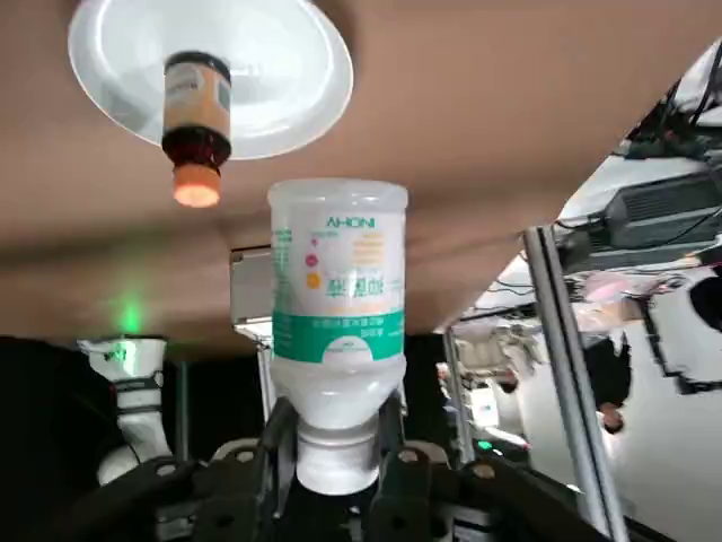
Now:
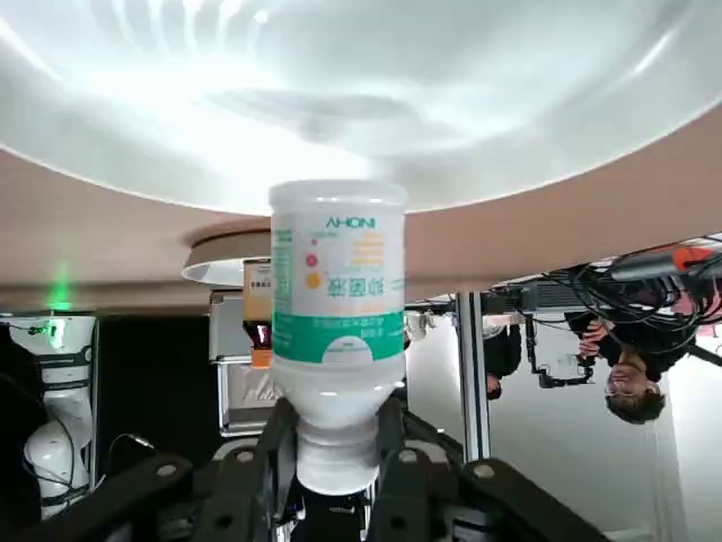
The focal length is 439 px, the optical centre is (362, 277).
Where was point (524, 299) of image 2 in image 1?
[611, 229]
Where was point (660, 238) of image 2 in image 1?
out of view
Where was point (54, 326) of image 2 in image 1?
[125, 350]
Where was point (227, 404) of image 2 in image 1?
[273, 396]
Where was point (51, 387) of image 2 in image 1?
[124, 412]
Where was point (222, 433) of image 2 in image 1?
hidden
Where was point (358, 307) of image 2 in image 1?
moved
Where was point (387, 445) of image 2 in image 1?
on the gripper
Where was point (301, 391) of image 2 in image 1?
moved
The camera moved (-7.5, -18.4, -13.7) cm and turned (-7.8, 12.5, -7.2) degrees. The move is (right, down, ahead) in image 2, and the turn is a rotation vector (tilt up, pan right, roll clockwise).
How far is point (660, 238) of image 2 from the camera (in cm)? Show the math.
Same point in image 1: out of view, so can't triangulate
Depth ≈ 41.6 cm
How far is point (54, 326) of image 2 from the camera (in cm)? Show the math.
Same point in image 1: (125, 350)
Lens distortion: small
Without the rotation = (125, 350) rotated by (7.8, -12.5, 7.2) degrees = (-19, 255)
Shift in x = -19 - 54 = -73 px
Pixels from centre = -19 - 362 = -381 px
Depth = (focal length · move right - pixels from centre · move ahead) / shift = (439 · (-7.5) - (-381) · (-13.7)) / (-73) = (-3292.5 - 5219.7) / (-73) = -8512.2 / (-73) = 116.6 cm
